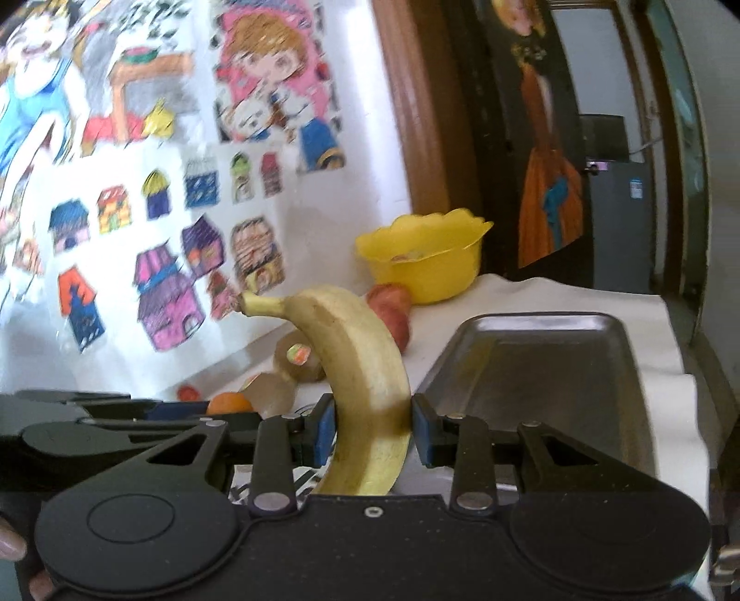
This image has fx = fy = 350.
Question: how wide the yellow bowl at column 438, row 261 is in centimeters? A rough figure will do.
Answer: ~17 centimetres

Question: Which one's further back, the small orange at column 225, row 403 or the yellow banana at column 355, row 347?
Answer: the small orange

Question: Tell me the distance from the viewpoint to the sticker at column 170, row 314. In centimeters, please. A rough figure will do.
Answer: ~33 centimetres

Question: Of the two, the yellow bowl at column 438, row 261 and the metal tray at column 561, row 370, which one is farther back?
Answer: the yellow bowl

